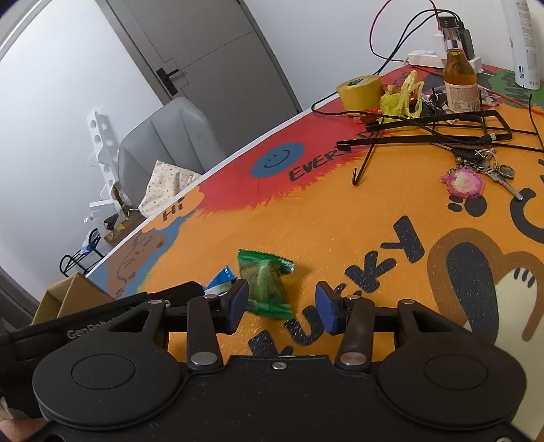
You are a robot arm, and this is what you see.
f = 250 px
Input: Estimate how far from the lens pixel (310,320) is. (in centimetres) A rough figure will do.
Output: 19
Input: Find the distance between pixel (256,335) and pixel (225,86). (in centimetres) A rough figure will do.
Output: 188
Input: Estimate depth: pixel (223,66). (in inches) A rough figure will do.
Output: 62
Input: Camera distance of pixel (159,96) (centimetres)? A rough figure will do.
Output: 153
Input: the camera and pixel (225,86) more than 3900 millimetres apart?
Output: No.
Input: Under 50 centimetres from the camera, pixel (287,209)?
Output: Yes.
